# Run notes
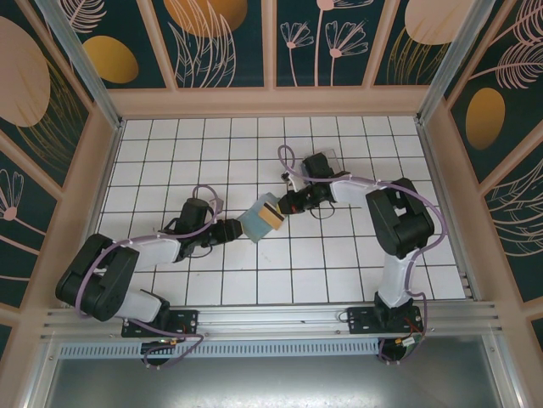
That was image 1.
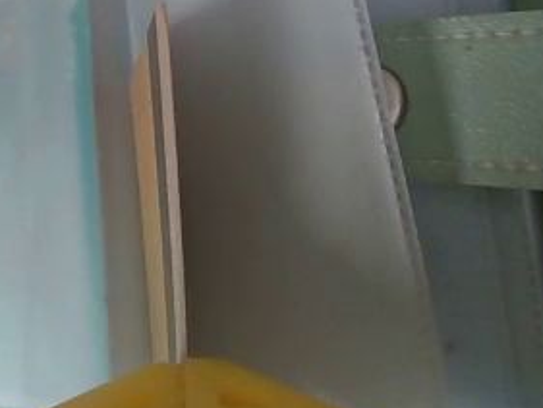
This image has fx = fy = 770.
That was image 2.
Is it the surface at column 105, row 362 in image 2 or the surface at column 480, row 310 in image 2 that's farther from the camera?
That's the surface at column 105, row 362 in image 2.

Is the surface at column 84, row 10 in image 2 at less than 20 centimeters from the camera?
yes

